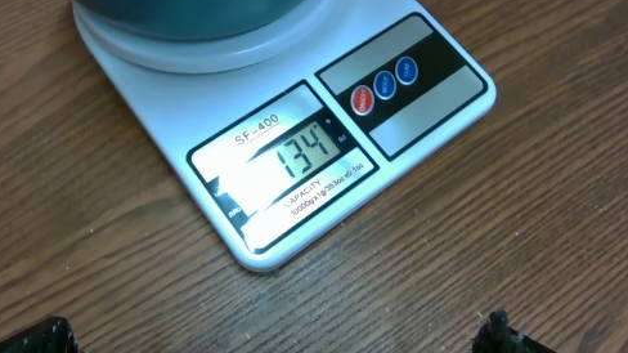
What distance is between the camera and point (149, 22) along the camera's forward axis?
0.164 metres

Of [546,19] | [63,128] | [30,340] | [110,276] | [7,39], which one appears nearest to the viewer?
[30,340]

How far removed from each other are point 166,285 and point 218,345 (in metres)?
0.035

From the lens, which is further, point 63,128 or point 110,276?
point 63,128

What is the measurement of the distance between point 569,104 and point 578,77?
0.020 metres

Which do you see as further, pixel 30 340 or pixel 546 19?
pixel 546 19

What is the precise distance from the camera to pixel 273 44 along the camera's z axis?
0.640 feet

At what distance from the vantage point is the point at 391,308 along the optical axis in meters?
0.179

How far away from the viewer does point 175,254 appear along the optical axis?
183mm

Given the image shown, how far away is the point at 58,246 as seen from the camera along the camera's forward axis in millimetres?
180

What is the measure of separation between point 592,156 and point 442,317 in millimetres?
115

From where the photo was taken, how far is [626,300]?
7.35 inches

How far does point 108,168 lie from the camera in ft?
0.652

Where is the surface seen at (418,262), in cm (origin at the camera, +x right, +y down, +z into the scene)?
(4.6, 3.8, 18.8)

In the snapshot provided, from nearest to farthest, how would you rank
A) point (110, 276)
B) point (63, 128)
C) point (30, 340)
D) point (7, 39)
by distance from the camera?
point (30, 340) → point (110, 276) → point (63, 128) → point (7, 39)

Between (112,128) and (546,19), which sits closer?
(112,128)

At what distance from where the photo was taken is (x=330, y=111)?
196 mm

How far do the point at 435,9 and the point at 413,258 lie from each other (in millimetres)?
152

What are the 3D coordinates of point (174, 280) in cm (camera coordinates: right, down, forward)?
(-6.1, 4.6, 17.8)

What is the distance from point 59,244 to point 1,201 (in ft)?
0.129

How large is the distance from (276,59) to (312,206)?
0.246 feet

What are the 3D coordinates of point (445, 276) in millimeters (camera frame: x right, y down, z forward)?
(58, 44, 187)

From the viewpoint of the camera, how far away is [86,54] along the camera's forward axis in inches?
8.97
